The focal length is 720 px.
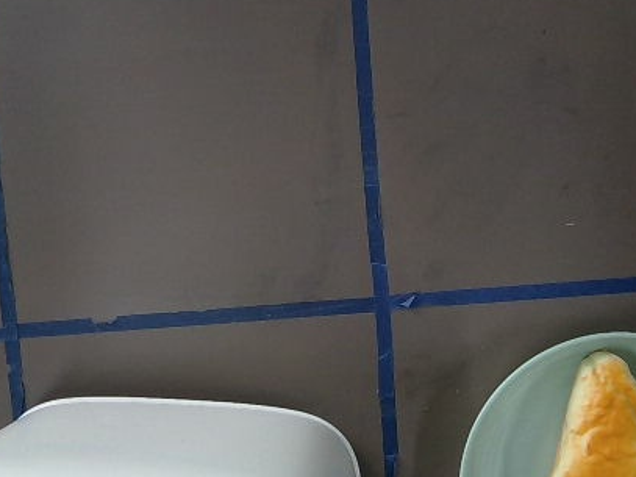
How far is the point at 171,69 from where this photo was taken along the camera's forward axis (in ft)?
1.563

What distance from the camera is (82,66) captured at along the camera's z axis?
48.0 cm

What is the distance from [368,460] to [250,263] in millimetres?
153

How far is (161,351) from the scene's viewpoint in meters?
0.482

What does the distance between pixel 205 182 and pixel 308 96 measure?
0.087m

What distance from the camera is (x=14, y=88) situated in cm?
48.3

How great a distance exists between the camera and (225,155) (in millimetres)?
476

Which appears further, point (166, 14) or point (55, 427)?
point (166, 14)

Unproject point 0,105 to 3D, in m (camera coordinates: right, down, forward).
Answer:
(-0.203, -0.085, 0.484)

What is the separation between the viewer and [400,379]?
47.2 cm

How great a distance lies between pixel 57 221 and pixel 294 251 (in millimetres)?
156

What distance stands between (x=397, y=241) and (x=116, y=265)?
18.5cm

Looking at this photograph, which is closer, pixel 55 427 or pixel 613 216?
pixel 55 427

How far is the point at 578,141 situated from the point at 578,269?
3.26 inches

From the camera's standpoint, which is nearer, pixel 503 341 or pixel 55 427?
pixel 55 427

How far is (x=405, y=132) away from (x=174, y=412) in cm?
22.7

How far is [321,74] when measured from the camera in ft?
1.542

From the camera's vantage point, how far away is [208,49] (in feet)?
1.556

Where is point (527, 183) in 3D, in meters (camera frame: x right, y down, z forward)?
(0.135, -0.035, 0.463)

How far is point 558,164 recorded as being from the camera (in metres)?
0.461

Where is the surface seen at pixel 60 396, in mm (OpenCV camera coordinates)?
(-172, 106, 488)
